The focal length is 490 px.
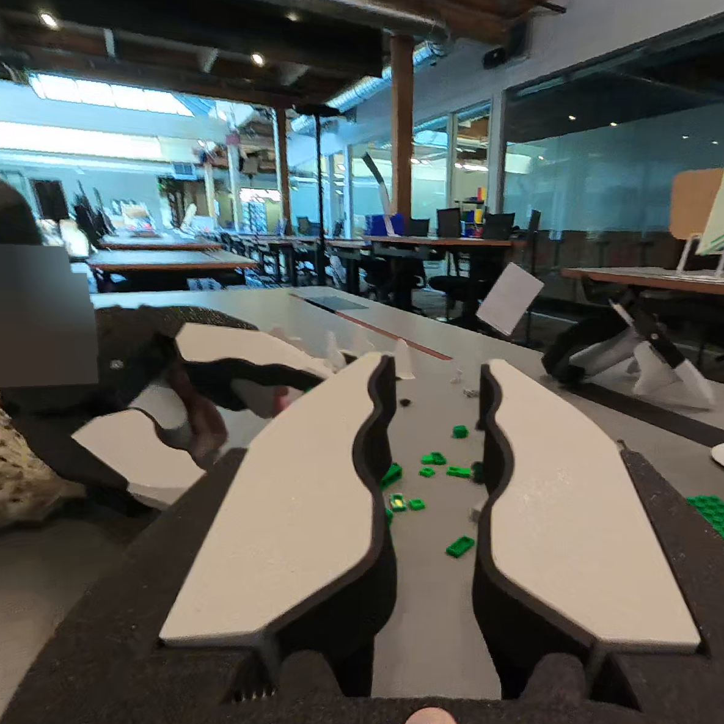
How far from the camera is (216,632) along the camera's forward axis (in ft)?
0.209

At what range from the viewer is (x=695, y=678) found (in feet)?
0.163

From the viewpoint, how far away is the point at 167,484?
21.9 centimetres

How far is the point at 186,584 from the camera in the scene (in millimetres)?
70

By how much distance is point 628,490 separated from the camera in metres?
0.076

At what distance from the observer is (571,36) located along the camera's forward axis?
473.0 centimetres

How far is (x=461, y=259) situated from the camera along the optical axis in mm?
4282

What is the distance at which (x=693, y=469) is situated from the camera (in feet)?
1.050
